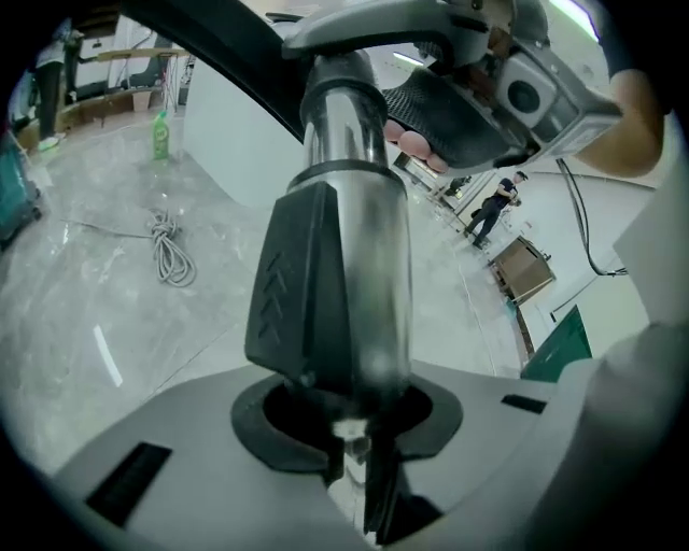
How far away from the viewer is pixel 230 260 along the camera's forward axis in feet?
1.25

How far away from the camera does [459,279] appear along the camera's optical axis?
1101 millimetres

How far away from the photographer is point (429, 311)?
655 mm

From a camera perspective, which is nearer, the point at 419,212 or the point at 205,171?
the point at 205,171

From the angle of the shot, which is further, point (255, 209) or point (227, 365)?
point (255, 209)

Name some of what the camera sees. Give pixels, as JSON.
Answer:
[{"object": "coiled cable", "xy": [169, 255]}, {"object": "wand", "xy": [362, 141]}]

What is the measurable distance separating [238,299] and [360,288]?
1.231 ft

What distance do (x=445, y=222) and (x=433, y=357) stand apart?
2.52 m

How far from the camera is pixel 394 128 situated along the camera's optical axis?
0.256ft

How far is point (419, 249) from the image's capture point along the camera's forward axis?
1.03 meters

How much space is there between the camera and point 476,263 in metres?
1.84

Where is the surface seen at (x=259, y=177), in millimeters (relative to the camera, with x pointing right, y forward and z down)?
(-278, 461, -319)

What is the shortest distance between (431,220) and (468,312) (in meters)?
1.37

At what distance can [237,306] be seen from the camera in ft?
1.07

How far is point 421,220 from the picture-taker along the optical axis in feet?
5.11

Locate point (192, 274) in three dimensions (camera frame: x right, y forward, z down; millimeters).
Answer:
(-358, 304, 5)

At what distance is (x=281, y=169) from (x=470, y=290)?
1.47 metres

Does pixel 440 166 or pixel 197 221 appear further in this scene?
pixel 197 221
